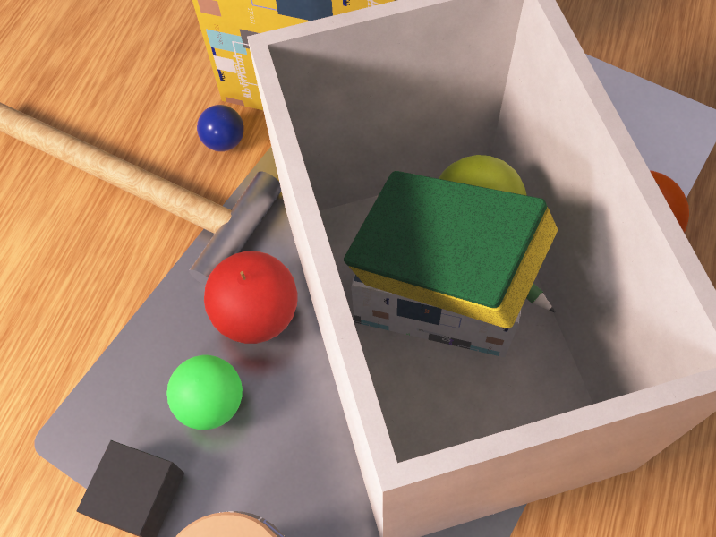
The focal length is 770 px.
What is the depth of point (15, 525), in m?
0.58
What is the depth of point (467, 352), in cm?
62.9
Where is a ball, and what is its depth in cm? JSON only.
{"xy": [220, 128], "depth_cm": 69.4}
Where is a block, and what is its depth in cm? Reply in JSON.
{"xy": [131, 490], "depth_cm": 55.2}
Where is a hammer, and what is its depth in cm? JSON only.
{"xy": [156, 188], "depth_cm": 68.2}
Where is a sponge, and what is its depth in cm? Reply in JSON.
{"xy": [453, 245], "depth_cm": 46.7}
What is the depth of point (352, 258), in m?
0.50
